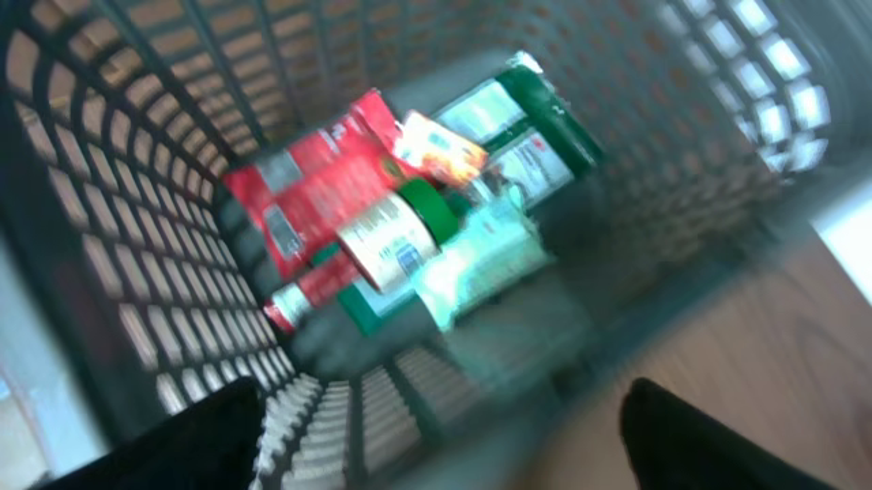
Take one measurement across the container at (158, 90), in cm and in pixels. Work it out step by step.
True size ≈ 31.6 cm
Edges: (10, 244), (782, 244)
Apparent size = 782 − 10 = 772 px
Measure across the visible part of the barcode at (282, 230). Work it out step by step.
True size ≈ 4.3 cm
Edges: (270, 207), (293, 252)
Apparent size = √((293 − 270)² + (252 − 207)²) = 51 px
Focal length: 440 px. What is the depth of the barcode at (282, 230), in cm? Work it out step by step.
Distance from the camera = focal length × true size / apparent size = 440 × 4.3 / 51 = 37.1 cm
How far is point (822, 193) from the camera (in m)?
0.220
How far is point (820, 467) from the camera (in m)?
0.475
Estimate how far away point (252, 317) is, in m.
0.347
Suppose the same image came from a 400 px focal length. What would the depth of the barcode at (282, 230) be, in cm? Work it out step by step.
Distance from the camera = focal length × true size / apparent size = 400 × 4.3 / 51 = 33.7 cm
